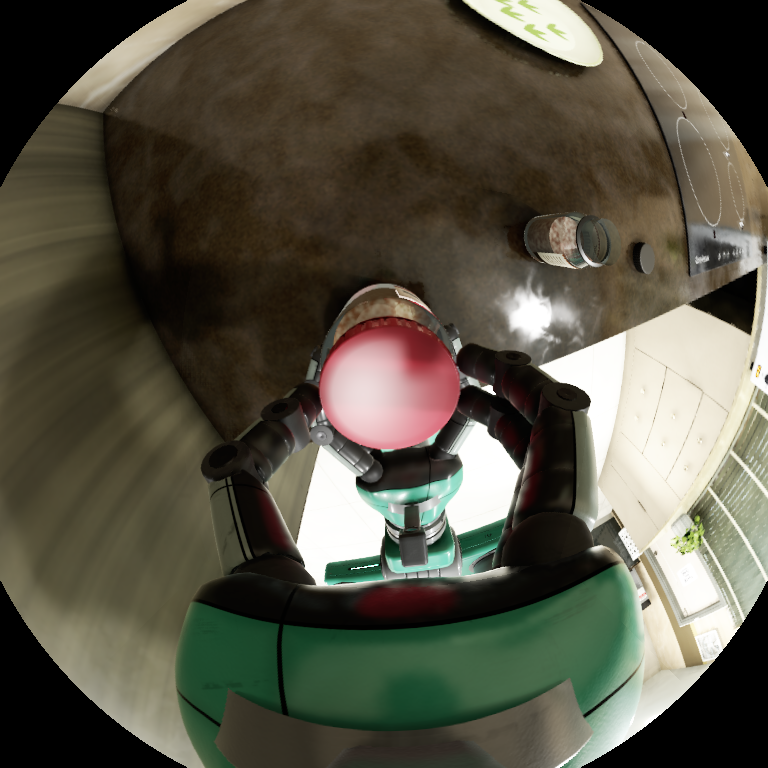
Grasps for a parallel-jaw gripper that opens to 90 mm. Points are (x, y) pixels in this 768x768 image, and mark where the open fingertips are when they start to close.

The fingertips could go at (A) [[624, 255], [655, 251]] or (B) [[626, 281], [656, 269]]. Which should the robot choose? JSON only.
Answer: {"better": "A", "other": "slips"}

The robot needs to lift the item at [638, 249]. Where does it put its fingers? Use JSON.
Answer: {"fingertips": [[640, 234], [641, 280]]}

